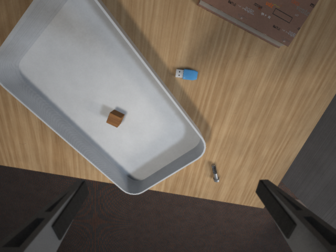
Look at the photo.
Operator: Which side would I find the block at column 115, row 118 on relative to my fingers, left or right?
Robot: left
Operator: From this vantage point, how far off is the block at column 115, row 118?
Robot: about 237 millimeters
